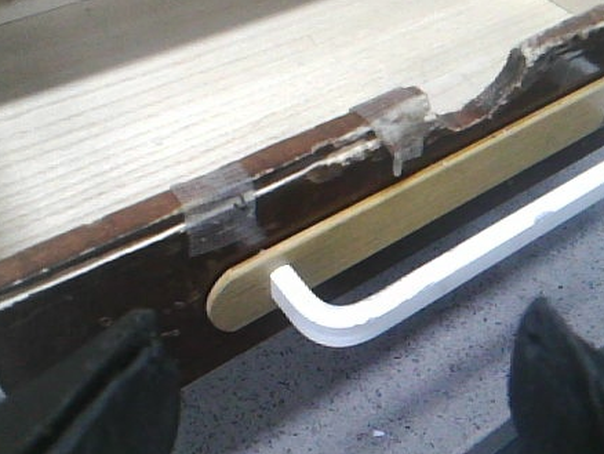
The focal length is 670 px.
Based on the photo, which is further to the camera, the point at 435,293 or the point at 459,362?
the point at 459,362

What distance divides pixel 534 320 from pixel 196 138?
21.3 cm

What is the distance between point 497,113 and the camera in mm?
218

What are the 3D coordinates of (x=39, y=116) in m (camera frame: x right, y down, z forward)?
(-0.115, -0.049, 0.307)

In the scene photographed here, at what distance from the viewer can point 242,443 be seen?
0.326m

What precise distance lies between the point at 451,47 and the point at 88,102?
0.175m

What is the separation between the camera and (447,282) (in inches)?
8.05

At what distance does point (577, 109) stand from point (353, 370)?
0.174 m

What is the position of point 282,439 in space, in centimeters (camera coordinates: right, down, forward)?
(-0.9, 10.0, 32.6)

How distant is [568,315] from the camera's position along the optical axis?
361 mm

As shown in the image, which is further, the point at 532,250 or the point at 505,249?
the point at 532,250

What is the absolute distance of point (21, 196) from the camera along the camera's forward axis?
0.274m

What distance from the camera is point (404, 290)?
0.645ft

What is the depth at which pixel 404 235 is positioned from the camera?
230 millimetres

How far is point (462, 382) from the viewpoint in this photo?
1.114 feet

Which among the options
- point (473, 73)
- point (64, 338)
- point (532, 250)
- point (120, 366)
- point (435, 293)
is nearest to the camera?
point (120, 366)

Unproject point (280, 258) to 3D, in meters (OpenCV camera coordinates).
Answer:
(-0.006, 0.009, 0.199)

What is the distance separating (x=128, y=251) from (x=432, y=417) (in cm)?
21.0

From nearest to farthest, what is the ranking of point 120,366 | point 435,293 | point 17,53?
point 120,366 < point 435,293 < point 17,53

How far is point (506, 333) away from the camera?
1.169 feet

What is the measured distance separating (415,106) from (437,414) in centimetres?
18.7

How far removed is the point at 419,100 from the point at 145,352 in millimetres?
123

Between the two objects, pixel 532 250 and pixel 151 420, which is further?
pixel 532 250
